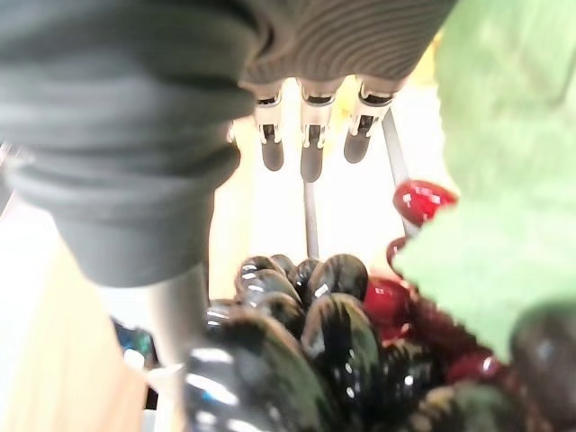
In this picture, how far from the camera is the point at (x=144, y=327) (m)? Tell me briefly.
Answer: In camera coordinates, the point at (x=144, y=327) has a depth of 0.071 m.
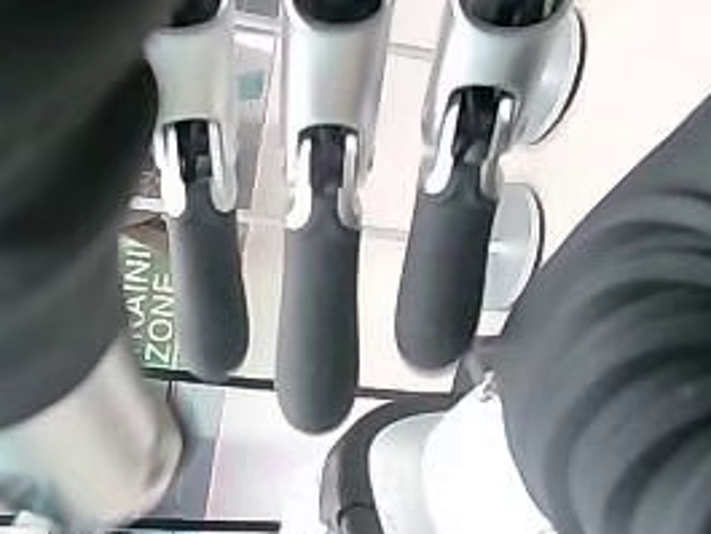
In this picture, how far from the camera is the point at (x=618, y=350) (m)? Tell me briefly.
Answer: In camera coordinates, the point at (x=618, y=350) has a depth of 0.133 m.
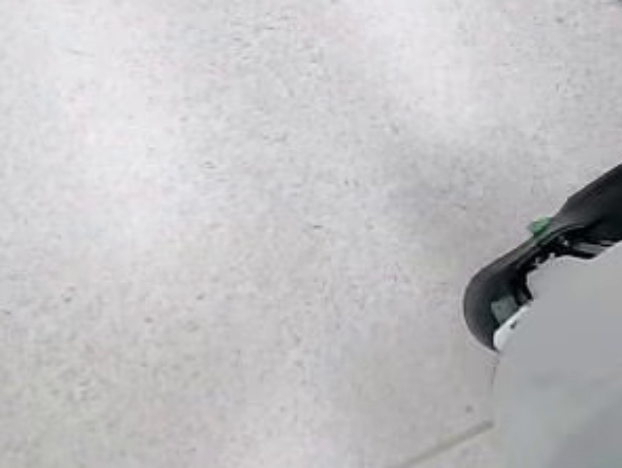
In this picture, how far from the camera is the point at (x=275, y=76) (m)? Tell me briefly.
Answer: In camera coordinates, the point at (x=275, y=76) has a depth of 0.474 m.
